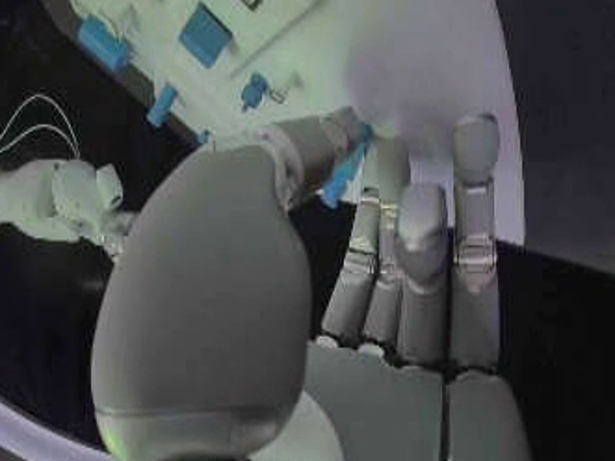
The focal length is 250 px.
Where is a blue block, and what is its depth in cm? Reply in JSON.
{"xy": [203, 36], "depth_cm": 11.0}
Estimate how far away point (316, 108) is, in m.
0.153
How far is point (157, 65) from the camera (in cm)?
23.9
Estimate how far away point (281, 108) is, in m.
0.179
